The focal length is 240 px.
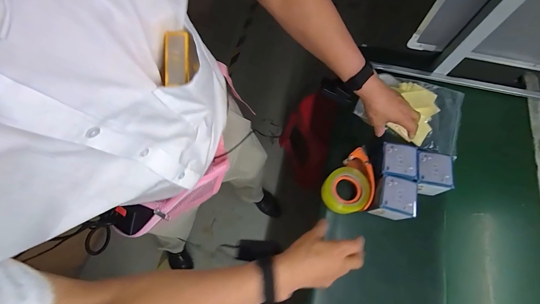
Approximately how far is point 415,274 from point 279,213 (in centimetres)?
75.6

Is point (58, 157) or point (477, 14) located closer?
point (58, 157)

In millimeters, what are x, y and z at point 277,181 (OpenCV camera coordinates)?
(41, 156, 1313)

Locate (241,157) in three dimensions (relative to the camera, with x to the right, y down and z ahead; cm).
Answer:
(-8.1, 1.4, 69.1)

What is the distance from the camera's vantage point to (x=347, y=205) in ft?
1.970

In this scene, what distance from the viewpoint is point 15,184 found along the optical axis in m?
0.194

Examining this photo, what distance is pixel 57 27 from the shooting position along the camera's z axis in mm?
153

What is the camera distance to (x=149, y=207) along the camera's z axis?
44.4cm

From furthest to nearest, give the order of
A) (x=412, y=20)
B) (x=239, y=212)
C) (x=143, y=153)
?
1. (x=239, y=212)
2. (x=412, y=20)
3. (x=143, y=153)

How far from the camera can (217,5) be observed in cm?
55.2

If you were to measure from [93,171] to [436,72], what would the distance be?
0.935 m

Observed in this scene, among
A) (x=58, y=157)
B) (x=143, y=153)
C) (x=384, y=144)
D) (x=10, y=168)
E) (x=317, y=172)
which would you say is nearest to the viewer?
(x=10, y=168)

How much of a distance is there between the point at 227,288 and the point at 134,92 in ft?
0.845

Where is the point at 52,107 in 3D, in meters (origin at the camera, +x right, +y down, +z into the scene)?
(-0.155, -0.031, 0.173)

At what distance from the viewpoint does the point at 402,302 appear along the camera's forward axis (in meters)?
0.573

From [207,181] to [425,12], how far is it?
72.3 centimetres

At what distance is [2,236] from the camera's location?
0.665 feet

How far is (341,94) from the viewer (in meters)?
0.484

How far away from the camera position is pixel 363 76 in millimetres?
432

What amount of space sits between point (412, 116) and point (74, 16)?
54.4 centimetres

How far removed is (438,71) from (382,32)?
21.8cm

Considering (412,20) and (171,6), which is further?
(412,20)

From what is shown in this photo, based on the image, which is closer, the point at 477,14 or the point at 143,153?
the point at 143,153
